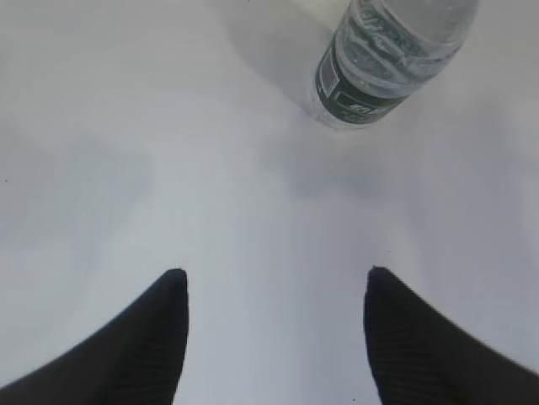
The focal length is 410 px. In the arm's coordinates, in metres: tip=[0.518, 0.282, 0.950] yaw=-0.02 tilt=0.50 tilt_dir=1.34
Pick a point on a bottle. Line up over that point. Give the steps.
Bottle: pixel (390, 45)
Spot straight below the gripper: (246, 263)
Offset right in the image ≈ 0.058 m
Offset up in the image ≈ 0.103 m
Image right, in the arm's axes = (cos(yaw), sin(yaw)) = (cos(-0.02), sin(-0.02)) = (1.000, -0.020)
Image up, in the arm's axes = (-sin(yaw), cos(yaw)) = (0.020, 1.000)
Move = offset right · image right + offset up · image up = 0.058 · (1.000, -0.020) + 0.103 · (0.020, 1.000) = (0.060, 0.102) m
Target = tip + move = (0.518, 0.282) + (0.060, 0.102) = (0.578, 0.384) m
Length of the move = √(0.060² + 0.102²) = 0.118 m
Already lined up (within 0.02 m)? 0.118 ≥ 0.02, so no
